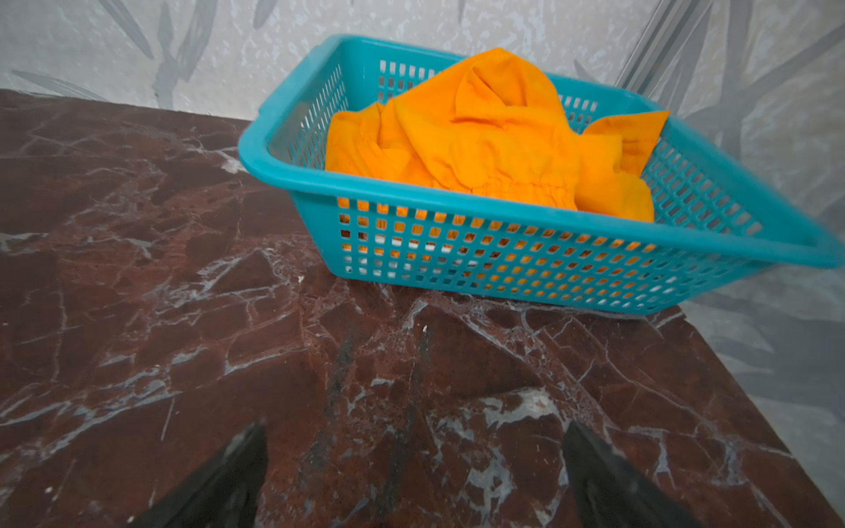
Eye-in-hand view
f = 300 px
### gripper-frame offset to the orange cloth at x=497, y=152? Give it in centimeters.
right: 7 cm, then up: 6 cm, then forward: 19 cm

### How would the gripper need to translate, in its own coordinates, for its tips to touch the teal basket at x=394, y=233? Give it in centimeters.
left: 1 cm, then up: 2 cm, then forward: 10 cm

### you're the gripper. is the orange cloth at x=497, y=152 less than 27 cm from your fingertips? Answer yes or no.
yes

